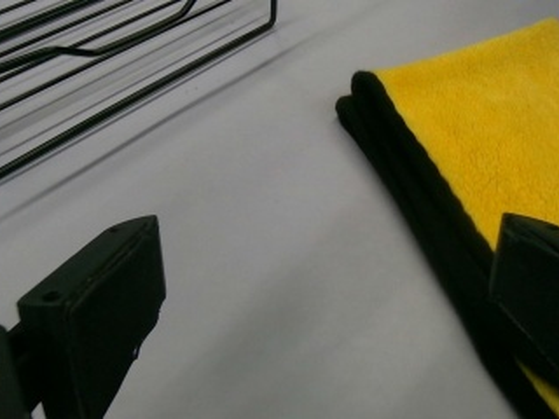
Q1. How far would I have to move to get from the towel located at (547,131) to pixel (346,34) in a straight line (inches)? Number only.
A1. 5.4

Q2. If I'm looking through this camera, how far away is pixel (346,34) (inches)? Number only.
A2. 10.0

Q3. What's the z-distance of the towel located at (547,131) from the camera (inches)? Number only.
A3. 7.5

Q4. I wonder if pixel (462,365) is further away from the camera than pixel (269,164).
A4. No.

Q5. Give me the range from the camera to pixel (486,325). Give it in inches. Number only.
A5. 5.9

